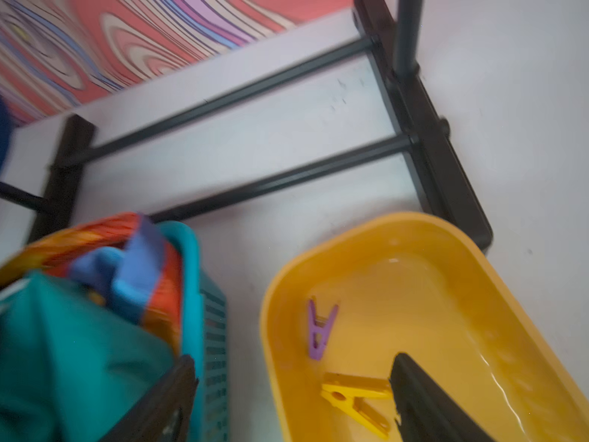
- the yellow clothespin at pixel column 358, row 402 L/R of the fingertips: Right.
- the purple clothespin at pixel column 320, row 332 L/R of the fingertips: Right.
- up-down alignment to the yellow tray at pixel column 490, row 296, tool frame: 0.032 m down.
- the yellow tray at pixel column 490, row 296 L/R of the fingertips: Right.
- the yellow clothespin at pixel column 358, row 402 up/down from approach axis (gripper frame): 0.131 m down.
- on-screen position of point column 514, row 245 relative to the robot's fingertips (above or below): Above.
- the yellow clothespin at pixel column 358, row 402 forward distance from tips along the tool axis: 0.066 m.
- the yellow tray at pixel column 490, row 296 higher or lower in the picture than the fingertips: Higher.
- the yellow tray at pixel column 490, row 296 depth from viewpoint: 0.176 m.
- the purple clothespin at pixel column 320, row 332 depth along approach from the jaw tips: 0.110 m.
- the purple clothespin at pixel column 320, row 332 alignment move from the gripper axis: 0.025 m right / 0.104 m down.
